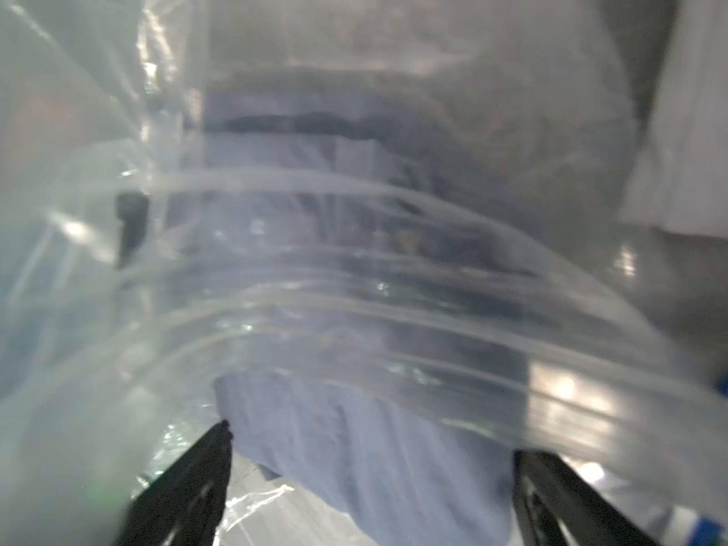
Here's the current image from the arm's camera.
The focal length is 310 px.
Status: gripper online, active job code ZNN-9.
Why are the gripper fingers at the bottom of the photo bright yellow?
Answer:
They aren't yellow; they're black.
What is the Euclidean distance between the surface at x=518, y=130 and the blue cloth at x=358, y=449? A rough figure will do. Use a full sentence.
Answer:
In the real scene, the surface at x=518, y=130 and the blue cloth at x=358, y=449 are separated by 0.13 m, point to point.
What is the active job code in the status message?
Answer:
The job code is ZNN-9.
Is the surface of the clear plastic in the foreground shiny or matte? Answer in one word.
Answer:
Shiny
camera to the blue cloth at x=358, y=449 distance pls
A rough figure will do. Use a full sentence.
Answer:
The blue cloth at x=358, y=449 has a depth from the camera of 0.14 m.
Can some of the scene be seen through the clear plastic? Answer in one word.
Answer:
Yes
